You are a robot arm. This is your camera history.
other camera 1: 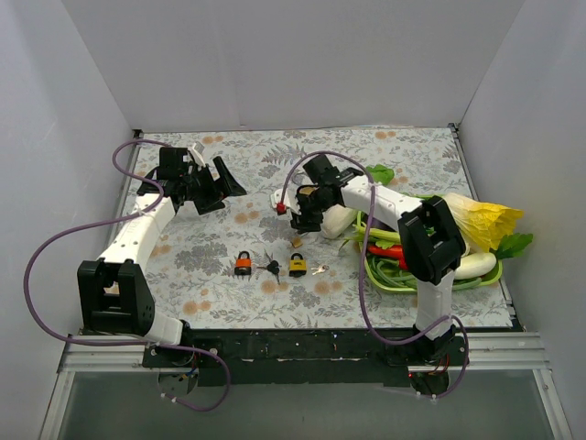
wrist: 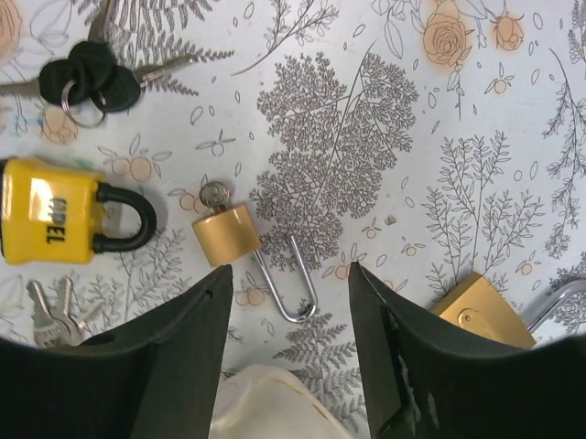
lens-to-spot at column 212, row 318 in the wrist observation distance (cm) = 11.5
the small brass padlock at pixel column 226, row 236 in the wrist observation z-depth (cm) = 18.8
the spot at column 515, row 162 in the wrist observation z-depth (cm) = 21.9
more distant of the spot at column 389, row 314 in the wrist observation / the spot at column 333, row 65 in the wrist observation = spot at column 333, row 65 in the wrist observation
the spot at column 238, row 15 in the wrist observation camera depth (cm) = 18.3
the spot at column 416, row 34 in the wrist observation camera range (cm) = 19.8
